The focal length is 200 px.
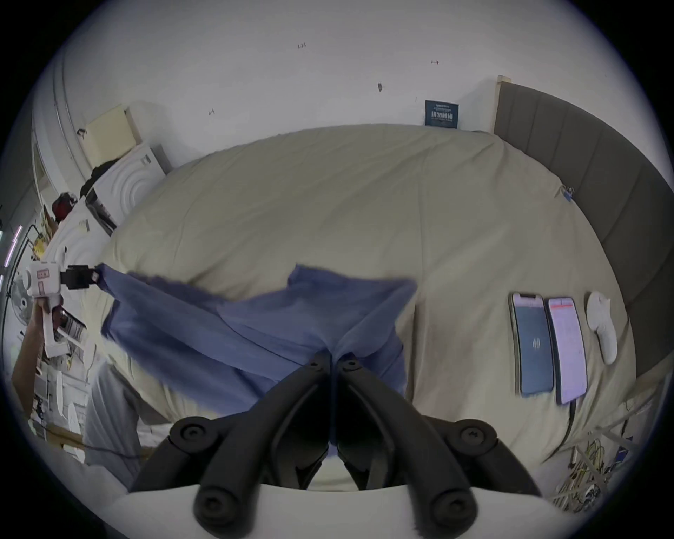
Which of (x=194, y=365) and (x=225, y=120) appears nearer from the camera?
(x=194, y=365)

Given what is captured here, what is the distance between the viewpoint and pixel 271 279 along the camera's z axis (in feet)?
0.924

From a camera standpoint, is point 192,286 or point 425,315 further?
point 192,286

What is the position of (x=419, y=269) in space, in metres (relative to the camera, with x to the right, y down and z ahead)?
(0.111, 0.000, 0.256)

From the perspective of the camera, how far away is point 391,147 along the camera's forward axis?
0.509 meters

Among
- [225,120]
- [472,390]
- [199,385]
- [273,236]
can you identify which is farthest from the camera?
[225,120]

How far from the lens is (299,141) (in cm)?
68.3

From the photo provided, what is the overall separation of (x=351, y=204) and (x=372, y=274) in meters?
0.162

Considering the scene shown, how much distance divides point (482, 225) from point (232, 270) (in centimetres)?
43.4

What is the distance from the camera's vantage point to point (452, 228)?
0.949 ft

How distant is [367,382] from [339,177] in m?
0.439

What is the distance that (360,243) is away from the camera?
0.979 ft

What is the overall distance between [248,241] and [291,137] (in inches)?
26.79

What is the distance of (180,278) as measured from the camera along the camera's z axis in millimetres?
314

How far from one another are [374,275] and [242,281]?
198 mm

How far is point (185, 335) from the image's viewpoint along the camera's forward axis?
0.643 ft

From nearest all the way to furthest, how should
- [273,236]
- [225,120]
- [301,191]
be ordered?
[273,236] → [301,191] → [225,120]

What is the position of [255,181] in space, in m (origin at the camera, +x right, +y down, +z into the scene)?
(-0.225, -0.242, 0.488)

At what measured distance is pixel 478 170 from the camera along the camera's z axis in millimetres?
382

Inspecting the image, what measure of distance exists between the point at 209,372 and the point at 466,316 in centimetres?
31.9

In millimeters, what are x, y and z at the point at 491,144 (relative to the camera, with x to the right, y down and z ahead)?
(572, -466, 493)

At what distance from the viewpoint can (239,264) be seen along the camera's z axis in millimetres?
310
